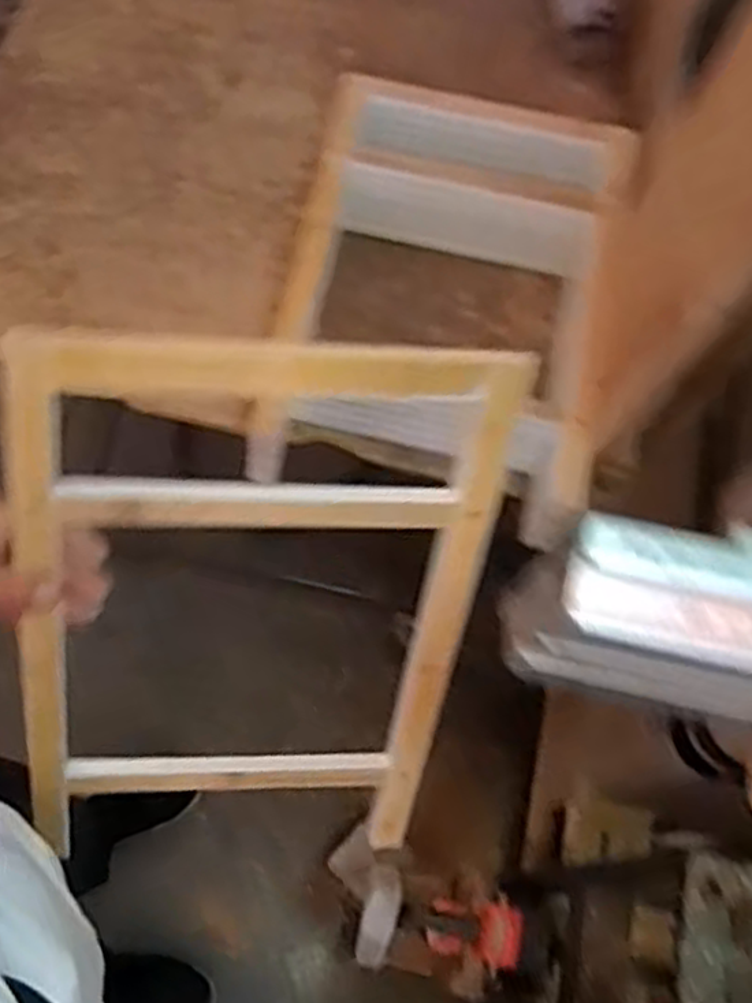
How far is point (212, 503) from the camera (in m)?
0.58
